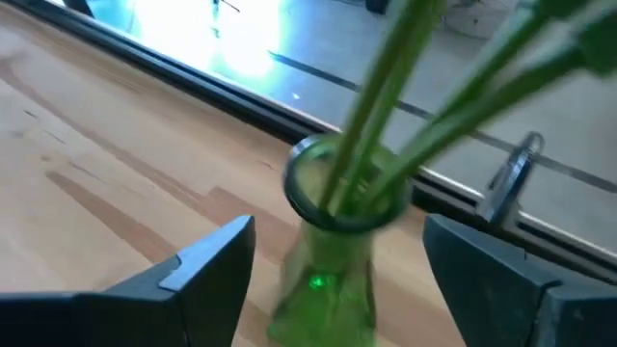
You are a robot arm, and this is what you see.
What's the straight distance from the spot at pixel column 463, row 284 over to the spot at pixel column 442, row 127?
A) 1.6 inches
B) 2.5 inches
A)
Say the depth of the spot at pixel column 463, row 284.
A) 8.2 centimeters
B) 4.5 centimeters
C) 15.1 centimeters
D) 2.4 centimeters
A)
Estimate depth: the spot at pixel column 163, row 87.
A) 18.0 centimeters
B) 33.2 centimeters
B)
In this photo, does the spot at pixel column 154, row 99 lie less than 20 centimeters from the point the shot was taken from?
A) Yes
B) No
B)
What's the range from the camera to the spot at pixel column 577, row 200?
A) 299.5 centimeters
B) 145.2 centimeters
B)
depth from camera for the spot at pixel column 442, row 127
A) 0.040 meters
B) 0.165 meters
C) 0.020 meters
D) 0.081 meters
D)
